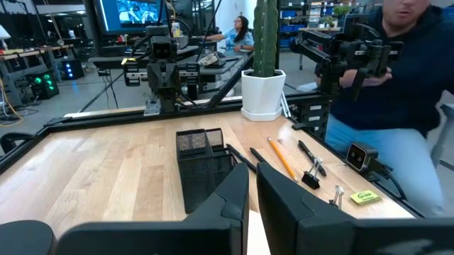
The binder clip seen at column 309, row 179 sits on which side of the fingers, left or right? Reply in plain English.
Horizontally, the binder clip seen at column 309, row 179 is offset from the gripper to the right.

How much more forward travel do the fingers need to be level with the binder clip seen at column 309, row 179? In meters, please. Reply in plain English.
The forward distance from the fingertips along the tool axis to the binder clip seen at column 309, row 179 is 0.262 m.

